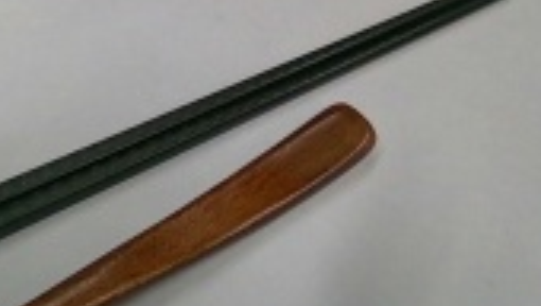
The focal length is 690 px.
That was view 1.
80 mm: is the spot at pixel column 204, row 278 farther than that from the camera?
yes

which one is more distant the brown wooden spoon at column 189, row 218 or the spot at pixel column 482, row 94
the spot at pixel column 482, row 94

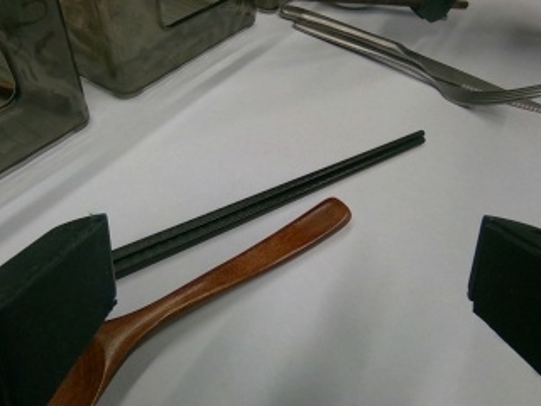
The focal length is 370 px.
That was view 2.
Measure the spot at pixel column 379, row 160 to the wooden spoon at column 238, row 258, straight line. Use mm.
roughly 107 mm

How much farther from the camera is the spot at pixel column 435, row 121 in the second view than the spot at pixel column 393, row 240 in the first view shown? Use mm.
76 mm

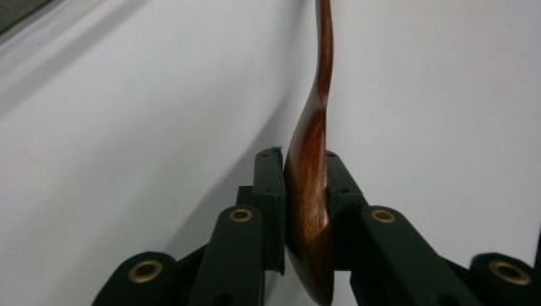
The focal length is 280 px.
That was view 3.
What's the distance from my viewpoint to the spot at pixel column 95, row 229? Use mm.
roughly 112 mm

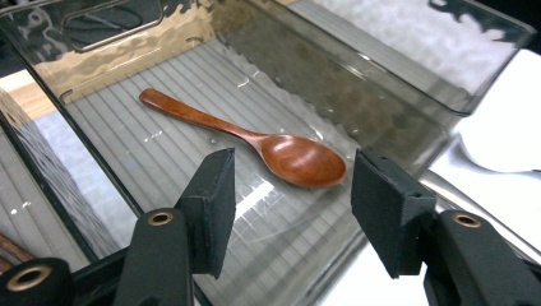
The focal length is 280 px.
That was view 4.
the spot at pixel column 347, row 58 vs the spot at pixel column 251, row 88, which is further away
the spot at pixel column 251, row 88

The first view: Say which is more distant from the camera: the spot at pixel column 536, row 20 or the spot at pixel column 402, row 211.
the spot at pixel column 536, row 20

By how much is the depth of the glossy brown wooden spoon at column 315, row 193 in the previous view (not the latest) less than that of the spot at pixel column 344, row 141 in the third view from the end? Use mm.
145 mm

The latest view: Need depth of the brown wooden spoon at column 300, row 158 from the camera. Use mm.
roughly 212 mm

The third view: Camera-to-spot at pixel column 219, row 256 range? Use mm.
roughly 57 mm

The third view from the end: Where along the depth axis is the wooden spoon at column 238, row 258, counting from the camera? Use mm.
roughly 155 mm

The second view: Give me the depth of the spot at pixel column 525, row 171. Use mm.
roughly 227 mm

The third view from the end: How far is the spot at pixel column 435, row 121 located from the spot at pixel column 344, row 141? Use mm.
roughly 73 mm

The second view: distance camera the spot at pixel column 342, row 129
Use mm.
roughly 230 mm

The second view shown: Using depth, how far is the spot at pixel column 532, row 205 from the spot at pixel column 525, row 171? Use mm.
roughly 28 mm

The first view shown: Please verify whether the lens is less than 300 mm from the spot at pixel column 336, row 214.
yes

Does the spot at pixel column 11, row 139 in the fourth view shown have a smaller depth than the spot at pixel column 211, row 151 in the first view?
yes

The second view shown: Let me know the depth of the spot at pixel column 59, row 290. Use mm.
roughly 65 mm

